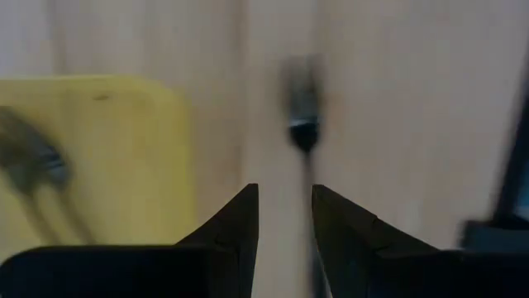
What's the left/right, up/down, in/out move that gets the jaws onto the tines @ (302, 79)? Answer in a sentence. In gripper coordinates, the offset from the fingertips to the tines @ (302, 79) is 15 mm to the right, 38 mm up and 104 mm forward.
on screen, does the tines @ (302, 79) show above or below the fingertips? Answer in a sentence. In the shot, the tines @ (302, 79) is above the fingertips.
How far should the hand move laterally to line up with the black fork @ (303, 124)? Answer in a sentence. Taken left-right from the claw, the black fork @ (303, 124) is located 18 mm to the right.
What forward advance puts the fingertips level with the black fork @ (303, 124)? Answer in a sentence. The gripper's remaining advance to be level with the black fork @ (303, 124) is 99 mm.
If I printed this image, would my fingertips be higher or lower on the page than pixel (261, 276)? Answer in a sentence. The fingertips are higher in the image.
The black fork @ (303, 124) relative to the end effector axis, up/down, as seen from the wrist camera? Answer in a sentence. The tool-frame vertical offset from the gripper line to the black fork @ (303, 124) comes out to 6 mm up.
